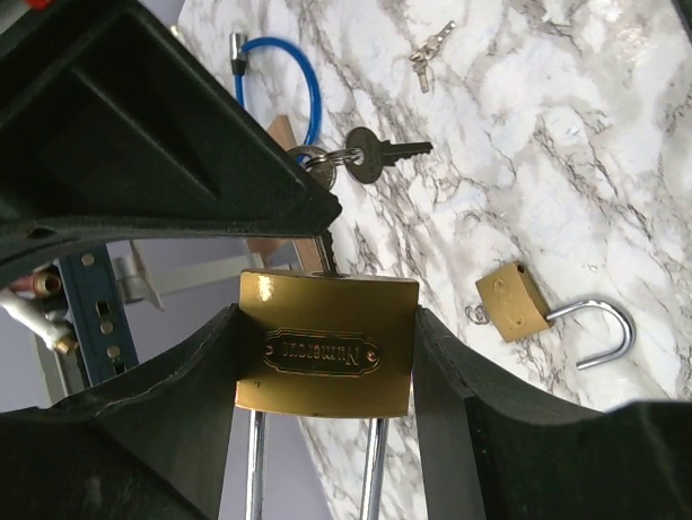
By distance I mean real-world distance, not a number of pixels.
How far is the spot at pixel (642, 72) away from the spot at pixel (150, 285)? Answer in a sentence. They're about 552 mm apart.
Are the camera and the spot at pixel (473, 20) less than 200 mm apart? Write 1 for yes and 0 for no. 0
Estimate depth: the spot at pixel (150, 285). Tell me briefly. Close to 564 mm.
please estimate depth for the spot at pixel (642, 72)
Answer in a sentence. I'd say 311 mm.
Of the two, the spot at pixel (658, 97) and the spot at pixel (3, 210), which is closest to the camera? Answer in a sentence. The spot at pixel (3, 210) is closer.
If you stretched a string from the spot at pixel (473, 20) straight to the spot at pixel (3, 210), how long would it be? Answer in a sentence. My estimate is 409 mm.
